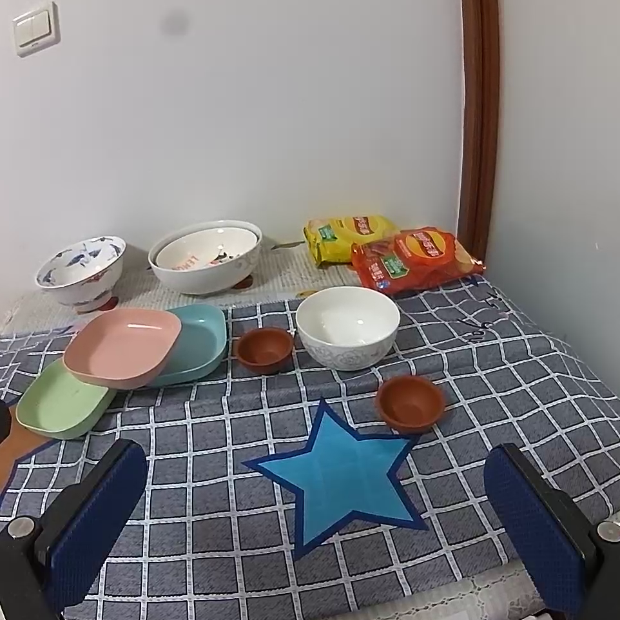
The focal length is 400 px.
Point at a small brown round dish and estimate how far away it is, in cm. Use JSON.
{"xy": [410, 401], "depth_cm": 41.1}
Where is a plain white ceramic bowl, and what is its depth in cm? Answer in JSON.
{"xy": [345, 325], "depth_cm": 50.8}
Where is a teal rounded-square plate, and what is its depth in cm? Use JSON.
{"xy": [198, 348], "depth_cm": 51.5}
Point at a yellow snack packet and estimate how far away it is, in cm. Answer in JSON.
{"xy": [331, 238], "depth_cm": 66.0}
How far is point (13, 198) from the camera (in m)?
0.586
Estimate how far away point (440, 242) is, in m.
0.595
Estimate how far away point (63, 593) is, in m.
0.057
